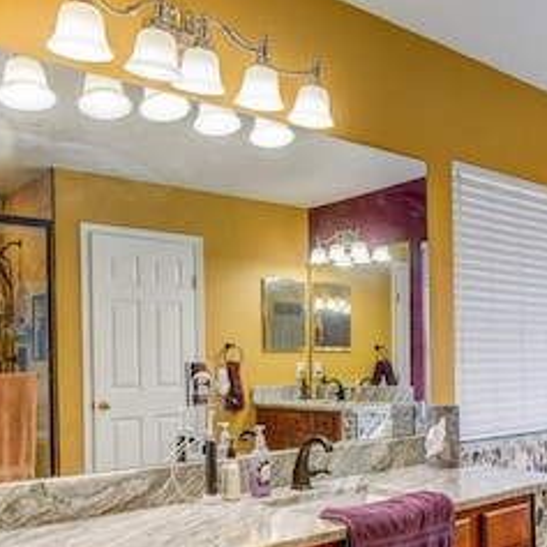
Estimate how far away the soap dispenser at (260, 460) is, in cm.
232.0
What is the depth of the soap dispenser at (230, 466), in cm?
224.0
